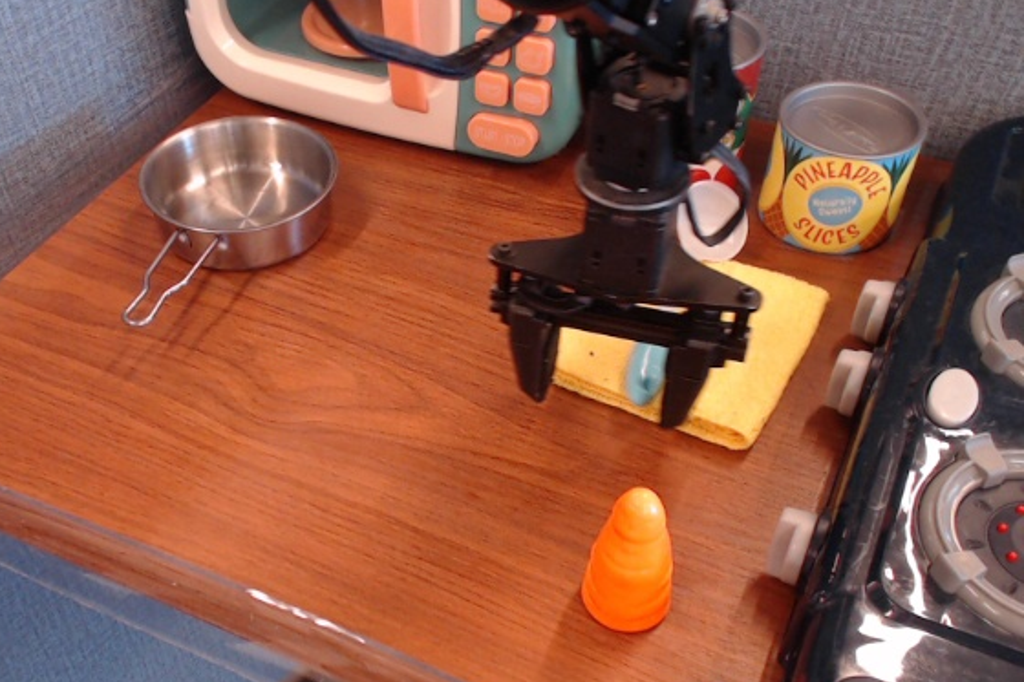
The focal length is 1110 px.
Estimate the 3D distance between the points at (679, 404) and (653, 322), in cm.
3.5
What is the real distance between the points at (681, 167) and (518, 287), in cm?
8.2
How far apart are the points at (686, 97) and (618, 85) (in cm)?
2.7
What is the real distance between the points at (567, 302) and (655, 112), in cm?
9.9
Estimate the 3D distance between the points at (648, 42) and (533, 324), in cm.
14.0
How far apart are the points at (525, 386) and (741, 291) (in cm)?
9.6
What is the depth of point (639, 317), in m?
0.428
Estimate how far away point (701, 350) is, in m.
0.412
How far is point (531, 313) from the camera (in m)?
0.429
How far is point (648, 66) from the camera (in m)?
0.370
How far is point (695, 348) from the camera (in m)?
0.413
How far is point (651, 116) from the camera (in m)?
0.355
